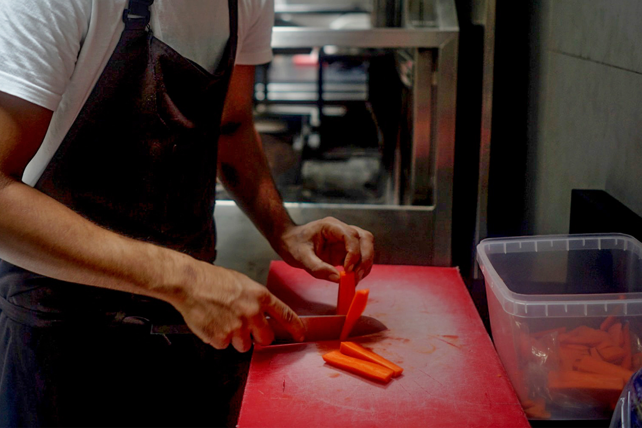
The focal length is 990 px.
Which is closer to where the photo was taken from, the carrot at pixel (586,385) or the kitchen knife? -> The carrot.
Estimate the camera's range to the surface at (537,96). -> 1.68 m.
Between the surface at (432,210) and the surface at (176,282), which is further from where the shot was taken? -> The surface at (432,210).
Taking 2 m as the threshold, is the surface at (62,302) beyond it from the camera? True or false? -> False.
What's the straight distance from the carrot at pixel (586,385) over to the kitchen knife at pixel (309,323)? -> 0.35 m.
